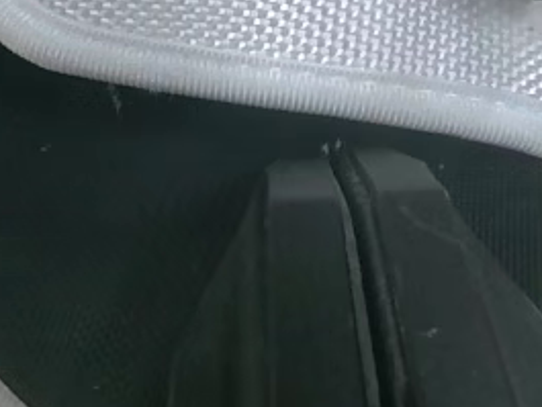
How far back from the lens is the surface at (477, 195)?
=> It's roughly 10.2 centimetres from the lens.
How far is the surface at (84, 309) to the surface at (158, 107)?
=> The distance is about 2.8 centimetres.
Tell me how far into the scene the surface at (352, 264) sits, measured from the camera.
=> That's 6.6 centimetres.
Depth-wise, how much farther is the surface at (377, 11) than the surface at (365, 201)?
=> by 2.9 centimetres
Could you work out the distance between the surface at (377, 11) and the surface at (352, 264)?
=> My estimate is 4.7 centimetres.
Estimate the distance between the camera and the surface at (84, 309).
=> Somewhere near 9.9 centimetres.
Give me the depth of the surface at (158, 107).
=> About 10.6 centimetres.
